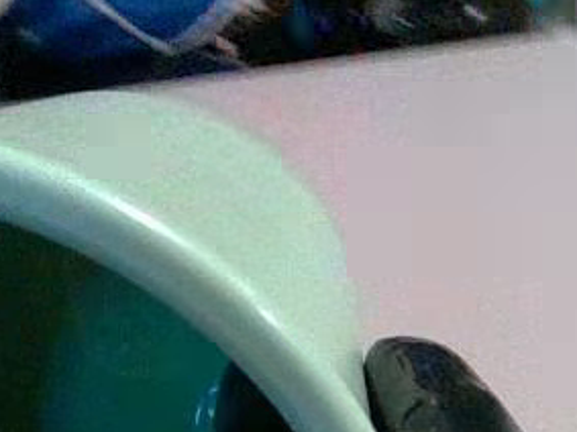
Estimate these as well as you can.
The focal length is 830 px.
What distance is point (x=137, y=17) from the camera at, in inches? 34.6
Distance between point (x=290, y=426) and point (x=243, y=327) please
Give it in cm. 1.2
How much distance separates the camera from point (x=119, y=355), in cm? 13.8
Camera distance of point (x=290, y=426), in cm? 6.5
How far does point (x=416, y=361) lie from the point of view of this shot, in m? 0.079
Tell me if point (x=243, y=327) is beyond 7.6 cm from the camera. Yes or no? no
